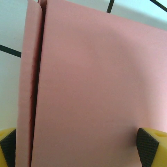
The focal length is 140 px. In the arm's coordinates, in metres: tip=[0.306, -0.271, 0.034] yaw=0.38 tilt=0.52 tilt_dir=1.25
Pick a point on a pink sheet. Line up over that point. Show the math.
Pink sheet: pixel (105, 87)
Where the gripper would land: (79, 134)
Offset right in the image ≈ 0.018 m
Offset up in the image ≈ 0.032 m
Image right, in the arm's axes = (cos(yaw), sin(yaw)) = (cos(0.38), sin(0.38)) = (0.929, 0.371)
Image up, in the arm's axes = (-sin(yaw), cos(yaw)) = (-0.371, 0.929)
Move = offset right · image right + offset up · image up = 0.018 · (0.929, 0.371) + 0.032 · (-0.371, 0.929) = (0.005, 0.036) m
Goal = tip + move = (0.306, -0.271) + (0.005, 0.036) = (0.311, -0.235) m
Length of the move = √(0.005² + 0.036²) = 0.036 m
Lined up to begin with (within 0.02 m)? 0.036 ≥ 0.02, so no
